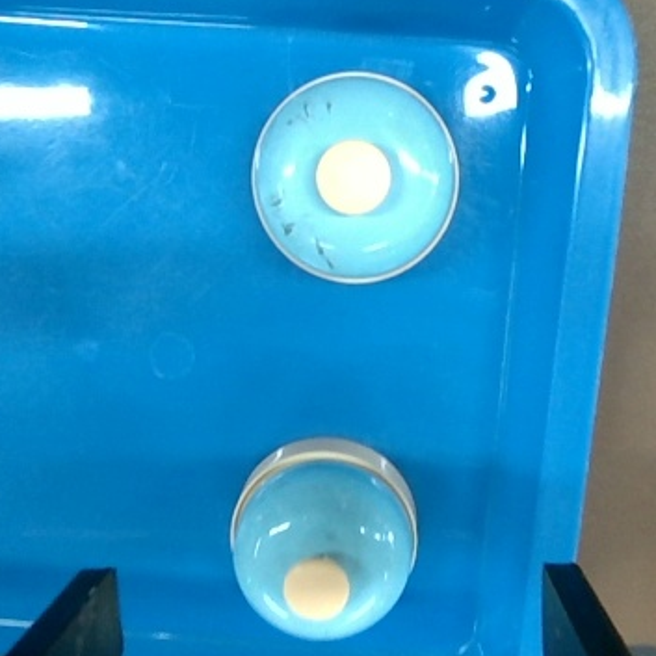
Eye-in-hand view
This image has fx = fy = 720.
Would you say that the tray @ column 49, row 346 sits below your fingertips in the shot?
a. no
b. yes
a
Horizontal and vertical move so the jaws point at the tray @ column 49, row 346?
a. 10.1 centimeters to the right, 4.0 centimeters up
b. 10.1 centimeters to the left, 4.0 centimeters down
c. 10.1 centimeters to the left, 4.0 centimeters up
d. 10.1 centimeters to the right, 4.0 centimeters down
c
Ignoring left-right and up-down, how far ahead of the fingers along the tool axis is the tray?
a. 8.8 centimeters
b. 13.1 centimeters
a
